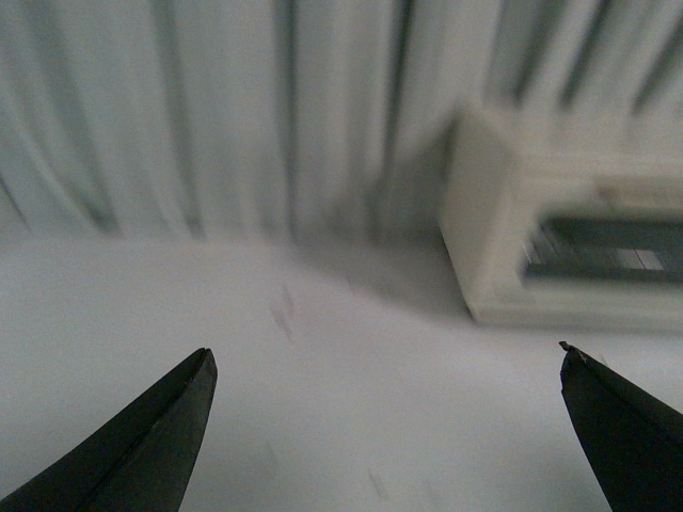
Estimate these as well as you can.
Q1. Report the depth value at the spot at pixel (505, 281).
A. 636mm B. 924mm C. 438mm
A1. C. 438mm

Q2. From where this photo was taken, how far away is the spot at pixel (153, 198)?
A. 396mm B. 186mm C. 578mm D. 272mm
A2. C. 578mm

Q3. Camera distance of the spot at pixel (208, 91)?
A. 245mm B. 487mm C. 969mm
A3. B. 487mm

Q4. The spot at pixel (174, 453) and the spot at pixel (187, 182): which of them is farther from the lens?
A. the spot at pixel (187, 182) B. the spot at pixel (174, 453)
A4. A. the spot at pixel (187, 182)

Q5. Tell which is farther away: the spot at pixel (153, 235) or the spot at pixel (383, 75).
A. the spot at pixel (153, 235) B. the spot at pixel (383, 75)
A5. A. the spot at pixel (153, 235)

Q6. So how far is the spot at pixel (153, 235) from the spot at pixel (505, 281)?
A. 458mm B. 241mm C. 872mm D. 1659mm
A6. A. 458mm

